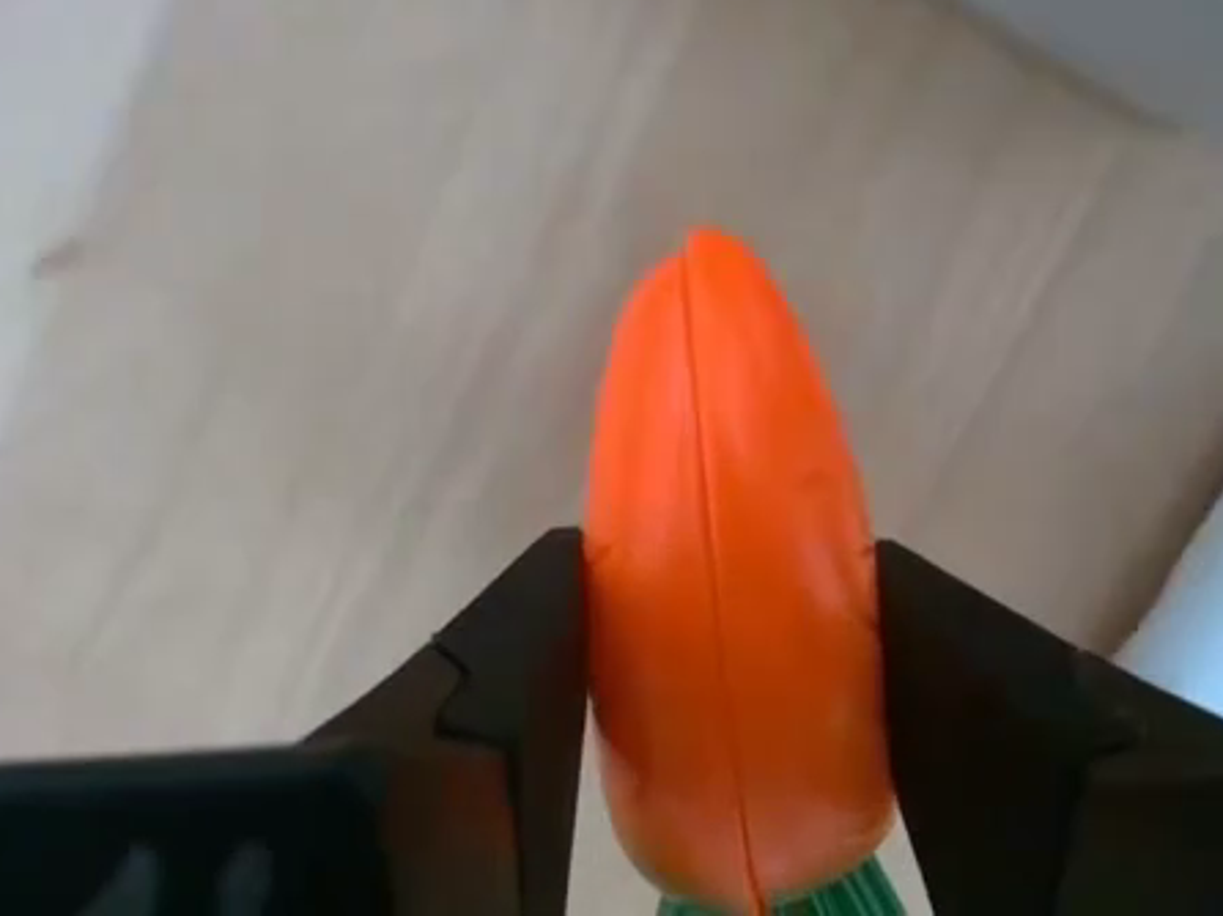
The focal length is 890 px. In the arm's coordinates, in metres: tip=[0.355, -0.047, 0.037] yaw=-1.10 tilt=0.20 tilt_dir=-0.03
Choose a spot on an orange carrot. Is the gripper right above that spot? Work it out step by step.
Orange carrot: pixel (725, 574)
Where the gripper would land: (744, 586)
Gap right in the image ≈ -0.005 m
Gap up in the image ≈ 0.007 m
Image right, in the arm's axes = (cos(yaw), sin(yaw)) = (cos(-1.10), sin(-1.10)) = (0.454, -0.891)
Image up, in the arm's axes = (-sin(yaw), cos(yaw)) = (0.891, 0.454)
Move = gap right * image right + gap up * image up = -0.005 * (0.454, -0.891) + 0.007 * (0.891, 0.454) = (0.004, 0.008) m
New position = tip + move = (0.355, -0.047) + (0.004, 0.008) = (0.359, -0.039) m
Length of the move = sqrt(0.004^2 + 0.008^2) = 0.009 m
Lined up (within 0.02 m)? 0.009 < 0.02, so yes
